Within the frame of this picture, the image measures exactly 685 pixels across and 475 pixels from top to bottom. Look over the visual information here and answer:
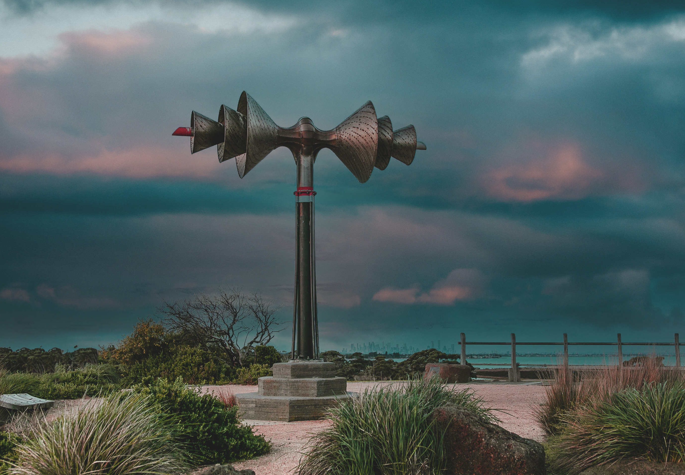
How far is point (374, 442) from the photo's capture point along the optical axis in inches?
170

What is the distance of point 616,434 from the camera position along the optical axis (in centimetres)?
489

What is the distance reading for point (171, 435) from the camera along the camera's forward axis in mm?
4810

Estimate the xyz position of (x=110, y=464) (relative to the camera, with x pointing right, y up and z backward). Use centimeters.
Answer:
(-155, -150, -355)

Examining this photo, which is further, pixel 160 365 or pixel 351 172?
pixel 160 365

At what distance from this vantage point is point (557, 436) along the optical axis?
5985 mm

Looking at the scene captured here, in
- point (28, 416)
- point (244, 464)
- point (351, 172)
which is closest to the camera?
point (244, 464)

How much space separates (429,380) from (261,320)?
1264 centimetres

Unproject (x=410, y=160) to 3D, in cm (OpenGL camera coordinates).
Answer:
(152, 173, -1199)

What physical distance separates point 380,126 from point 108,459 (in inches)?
354

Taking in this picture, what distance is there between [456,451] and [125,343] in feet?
46.2

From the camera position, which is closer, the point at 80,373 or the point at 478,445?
the point at 478,445

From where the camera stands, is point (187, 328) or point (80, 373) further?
point (187, 328)

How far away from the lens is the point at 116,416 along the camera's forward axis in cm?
382

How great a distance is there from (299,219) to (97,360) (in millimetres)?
11586

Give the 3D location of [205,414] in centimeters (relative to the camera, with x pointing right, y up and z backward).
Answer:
(-150, -192, -583)

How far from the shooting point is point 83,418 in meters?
3.85

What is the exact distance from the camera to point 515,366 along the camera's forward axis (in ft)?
62.0

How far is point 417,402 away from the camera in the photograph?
4545mm

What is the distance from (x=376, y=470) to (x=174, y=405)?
2.49 metres

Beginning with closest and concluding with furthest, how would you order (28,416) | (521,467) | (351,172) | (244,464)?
(521,467) < (244,464) < (28,416) < (351,172)

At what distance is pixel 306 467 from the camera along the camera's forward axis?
457 cm

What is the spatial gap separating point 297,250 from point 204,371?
689 centimetres
